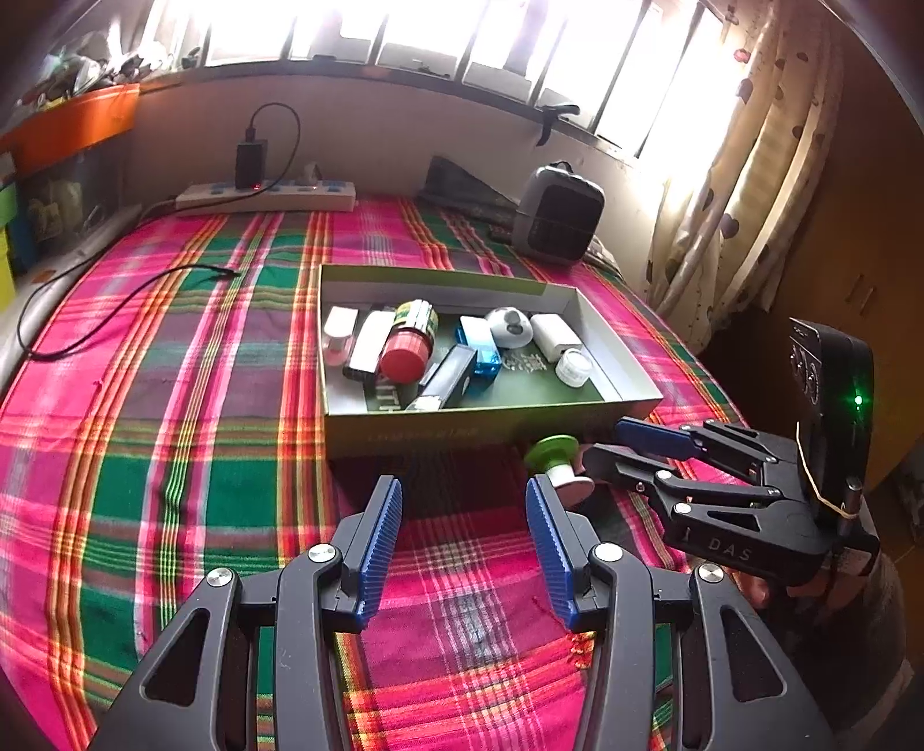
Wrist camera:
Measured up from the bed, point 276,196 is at 18 mm.
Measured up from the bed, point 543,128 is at 185 mm.
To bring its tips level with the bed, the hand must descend 48 mm.
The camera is 160 mm above the bed.
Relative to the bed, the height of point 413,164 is 59 mm.
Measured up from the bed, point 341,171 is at 32 mm.
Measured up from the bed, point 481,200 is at 29 mm.
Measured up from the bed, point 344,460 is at 0 mm.
